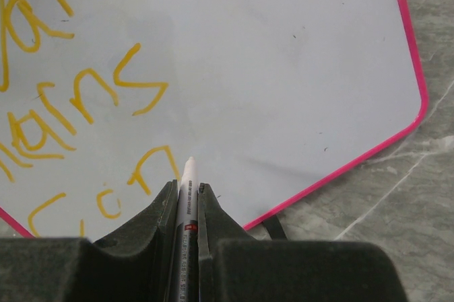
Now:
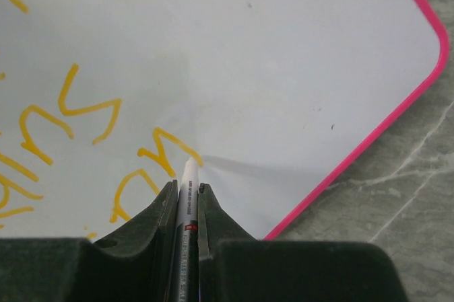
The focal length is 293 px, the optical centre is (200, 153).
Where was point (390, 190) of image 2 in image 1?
[388, 168]
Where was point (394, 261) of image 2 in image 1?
[390, 227]
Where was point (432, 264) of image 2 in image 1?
[423, 230]
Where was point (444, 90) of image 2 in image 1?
[435, 87]
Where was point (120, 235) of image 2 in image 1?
on the gripper
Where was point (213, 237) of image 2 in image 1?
on the gripper
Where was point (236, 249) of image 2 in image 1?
on the gripper
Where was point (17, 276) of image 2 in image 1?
on the gripper
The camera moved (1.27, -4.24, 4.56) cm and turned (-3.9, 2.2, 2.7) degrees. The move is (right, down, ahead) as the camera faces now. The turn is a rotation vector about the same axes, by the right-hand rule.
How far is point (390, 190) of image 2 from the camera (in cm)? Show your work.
In image 1: (388, 168)
Lens distortion: small
Corrected for the turn = (388, 168) rotated by (3.9, -2.2, -2.7) degrees = (372, 140)
Shift in y = 140 - 190 = -50 px
Pixels from centre = 140 - 153 = -13 px
Depth = (focal length × move down - pixels from centre × move ahead) / shift = (293 × (-4.24) - (-13) × 4.56) / (-50) = (-1242.32 - (-59.28)) / (-50) = -1183.04 / (-50) = 23.7 cm
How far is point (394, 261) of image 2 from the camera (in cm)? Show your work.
In image 1: (390, 227)
Lens distortion: small
Corrected for the turn = (390, 227) rotated by (3.9, -2.2, -2.7) degrees = (375, 196)
Shift in y = 196 - 261 = -65 px
Pixels from centre = 196 - 153 = 43 px
Depth = (focal length × move down - pixels from centre × move ahead) / shift = (293 × (-4.24) - 43 × 4.56) / (-65) = (-1242.32 - 196.08) / (-65) = -1438.4 / (-65) = 22.1 cm
